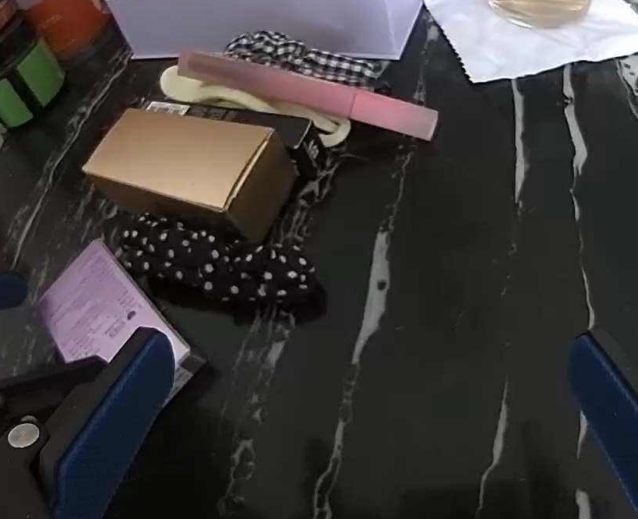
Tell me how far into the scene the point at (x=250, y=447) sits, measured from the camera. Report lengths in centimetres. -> Roughly 17.1 cm.
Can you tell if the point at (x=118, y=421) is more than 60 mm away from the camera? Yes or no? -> Yes.
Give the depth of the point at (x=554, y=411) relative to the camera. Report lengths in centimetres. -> Roughly 14.8 cm.
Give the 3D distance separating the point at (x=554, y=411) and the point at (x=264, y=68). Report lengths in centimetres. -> Roughly 19.5 cm.
